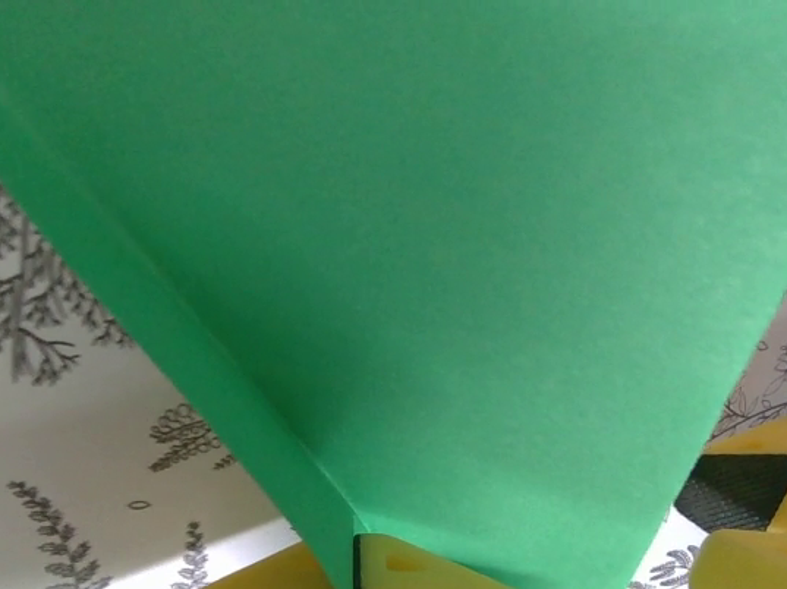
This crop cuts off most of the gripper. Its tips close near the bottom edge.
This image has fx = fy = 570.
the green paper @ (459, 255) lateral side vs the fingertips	Right.
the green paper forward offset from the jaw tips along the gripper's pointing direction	1.0 centimetres.
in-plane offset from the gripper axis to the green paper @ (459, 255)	Right: 1.5 centimetres; up: 4.9 centimetres.
